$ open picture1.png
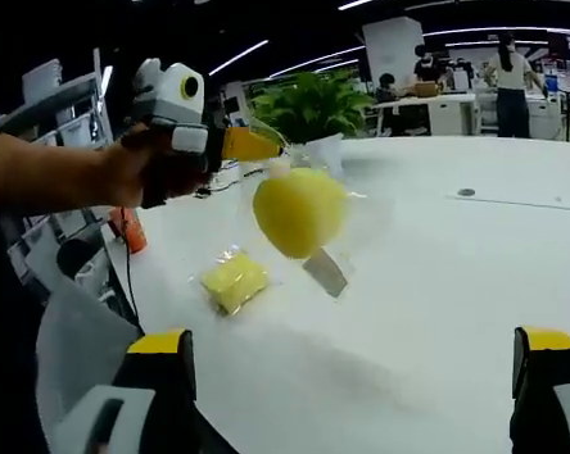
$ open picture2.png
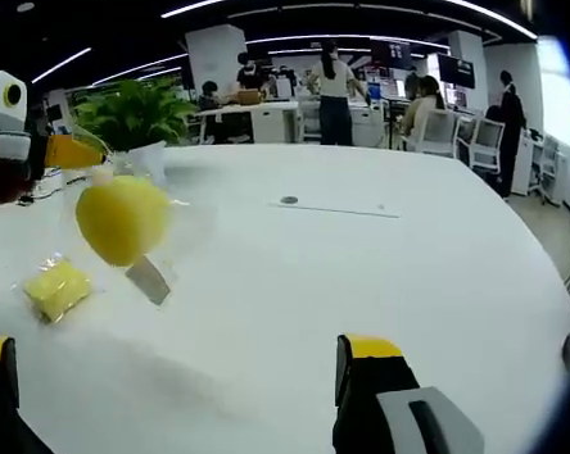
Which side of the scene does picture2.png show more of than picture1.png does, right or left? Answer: right
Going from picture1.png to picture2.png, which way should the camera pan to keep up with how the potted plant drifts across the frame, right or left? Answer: left
